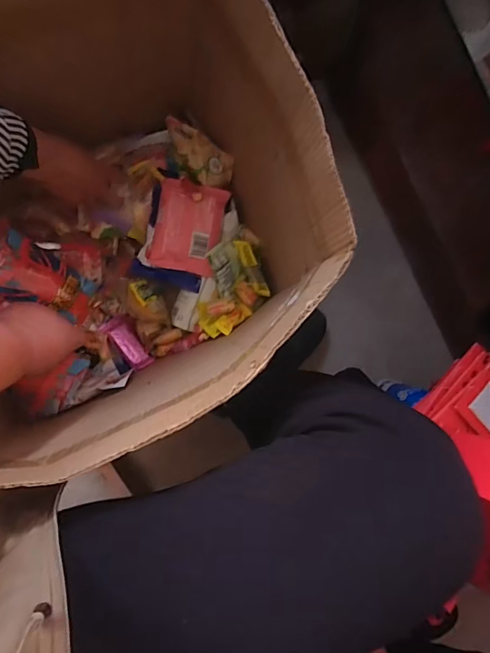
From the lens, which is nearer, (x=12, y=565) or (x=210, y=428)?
(x=12, y=565)

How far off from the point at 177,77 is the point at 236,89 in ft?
0.359

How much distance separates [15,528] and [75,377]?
0.934 feet

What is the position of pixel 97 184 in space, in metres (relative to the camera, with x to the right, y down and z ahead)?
(-0.202, -0.195, 0.606)

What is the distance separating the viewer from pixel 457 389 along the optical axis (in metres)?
0.594

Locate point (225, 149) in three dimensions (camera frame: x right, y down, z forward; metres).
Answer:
(-0.028, -0.260, 0.647)

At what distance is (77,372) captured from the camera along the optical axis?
0.620 meters

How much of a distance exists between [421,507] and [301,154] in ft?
1.066

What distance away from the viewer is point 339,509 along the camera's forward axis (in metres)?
0.320

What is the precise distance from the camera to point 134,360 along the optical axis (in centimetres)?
72.1

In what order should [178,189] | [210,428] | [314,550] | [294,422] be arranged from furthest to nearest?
[210,428] → [178,189] → [294,422] → [314,550]

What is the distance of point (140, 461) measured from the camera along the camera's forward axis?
75.8cm

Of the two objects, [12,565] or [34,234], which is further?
[34,234]

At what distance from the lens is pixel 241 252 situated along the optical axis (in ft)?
2.228

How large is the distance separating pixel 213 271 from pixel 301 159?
27.4 centimetres

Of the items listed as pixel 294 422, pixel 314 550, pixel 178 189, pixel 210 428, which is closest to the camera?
pixel 314 550

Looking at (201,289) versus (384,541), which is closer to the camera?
(384,541)

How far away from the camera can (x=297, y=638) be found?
306 millimetres

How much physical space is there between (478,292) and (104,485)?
67.2 cm

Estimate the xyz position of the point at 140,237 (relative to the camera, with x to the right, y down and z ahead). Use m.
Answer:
(-0.167, -0.143, 0.708)

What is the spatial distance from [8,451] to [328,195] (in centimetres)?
44.8

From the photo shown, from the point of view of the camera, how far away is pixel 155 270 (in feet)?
2.280

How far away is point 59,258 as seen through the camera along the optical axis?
73.1 centimetres
